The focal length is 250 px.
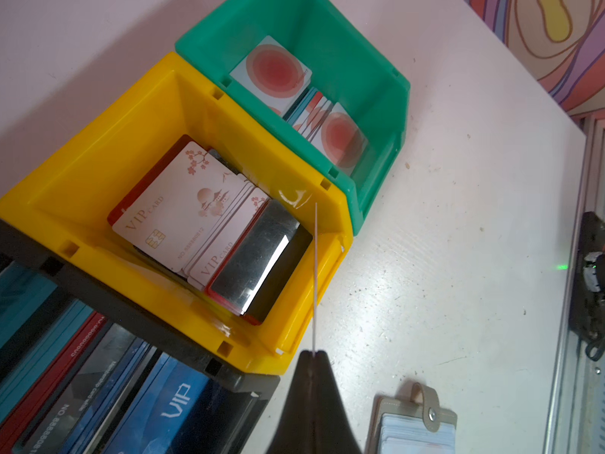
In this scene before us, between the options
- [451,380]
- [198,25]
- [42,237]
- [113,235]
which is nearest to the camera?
[42,237]

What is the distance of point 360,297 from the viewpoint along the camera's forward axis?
0.259 m

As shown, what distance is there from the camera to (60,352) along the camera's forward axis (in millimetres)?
163

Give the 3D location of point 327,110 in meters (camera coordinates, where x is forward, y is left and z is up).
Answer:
(0.259, -0.026, 0.112)

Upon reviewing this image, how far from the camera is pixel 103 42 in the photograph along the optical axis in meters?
0.216

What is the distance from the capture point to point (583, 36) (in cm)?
40.0

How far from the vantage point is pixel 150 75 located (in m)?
0.149

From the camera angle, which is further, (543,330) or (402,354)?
(543,330)

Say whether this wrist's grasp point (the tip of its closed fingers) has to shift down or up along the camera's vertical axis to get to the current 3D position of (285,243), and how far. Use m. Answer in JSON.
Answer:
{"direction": "up", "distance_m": 0.036}

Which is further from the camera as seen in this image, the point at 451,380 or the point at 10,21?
the point at 451,380

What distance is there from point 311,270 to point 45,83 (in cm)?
24.4

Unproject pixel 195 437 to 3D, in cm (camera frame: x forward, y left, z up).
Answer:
(18.6, 7.6, -14.0)

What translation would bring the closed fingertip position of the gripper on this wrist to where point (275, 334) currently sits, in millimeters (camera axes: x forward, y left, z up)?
(94, 22, -24)

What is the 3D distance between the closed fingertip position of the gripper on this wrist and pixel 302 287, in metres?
0.103

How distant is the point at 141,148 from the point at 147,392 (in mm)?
149

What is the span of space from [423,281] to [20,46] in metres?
0.409

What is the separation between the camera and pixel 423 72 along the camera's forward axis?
0.339 meters

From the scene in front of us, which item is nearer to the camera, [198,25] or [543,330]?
[198,25]

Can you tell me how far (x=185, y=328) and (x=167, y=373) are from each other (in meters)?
0.065

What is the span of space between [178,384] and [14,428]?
0.084m

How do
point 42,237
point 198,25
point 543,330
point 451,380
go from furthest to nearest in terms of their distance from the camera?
point 543,330
point 451,380
point 198,25
point 42,237

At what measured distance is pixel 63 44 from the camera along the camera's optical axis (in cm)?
20.7

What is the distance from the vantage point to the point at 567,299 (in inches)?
14.67

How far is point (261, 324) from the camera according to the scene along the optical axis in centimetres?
21.3

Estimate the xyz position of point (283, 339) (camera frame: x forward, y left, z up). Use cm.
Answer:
(18.1, 1.3, -7.4)

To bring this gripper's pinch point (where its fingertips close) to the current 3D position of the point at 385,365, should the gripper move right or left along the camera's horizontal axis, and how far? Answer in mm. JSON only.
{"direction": "right", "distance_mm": 83}

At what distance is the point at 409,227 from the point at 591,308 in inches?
13.37
